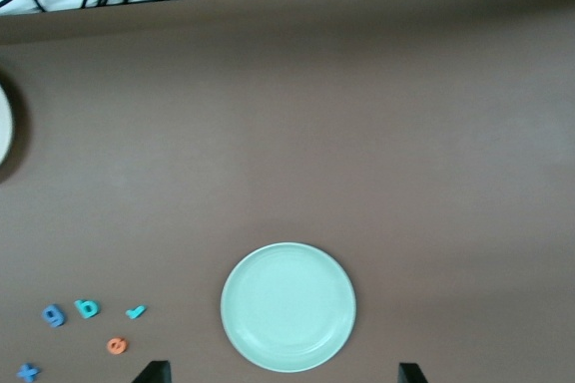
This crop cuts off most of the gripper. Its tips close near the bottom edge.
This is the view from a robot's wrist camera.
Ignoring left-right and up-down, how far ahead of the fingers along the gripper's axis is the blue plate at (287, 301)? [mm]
424
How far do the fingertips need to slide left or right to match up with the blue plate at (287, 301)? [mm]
left 25
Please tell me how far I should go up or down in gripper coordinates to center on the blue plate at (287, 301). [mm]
down 99
